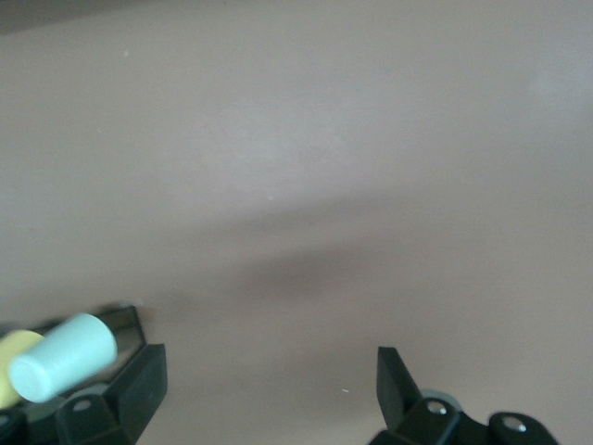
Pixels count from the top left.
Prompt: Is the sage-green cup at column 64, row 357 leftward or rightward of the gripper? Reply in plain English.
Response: Left.

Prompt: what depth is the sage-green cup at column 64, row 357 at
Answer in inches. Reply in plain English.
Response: I'd estimate 15.4 in.

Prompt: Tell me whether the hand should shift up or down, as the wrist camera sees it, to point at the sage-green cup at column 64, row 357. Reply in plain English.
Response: Go down to aim at the sage-green cup at column 64, row 357.

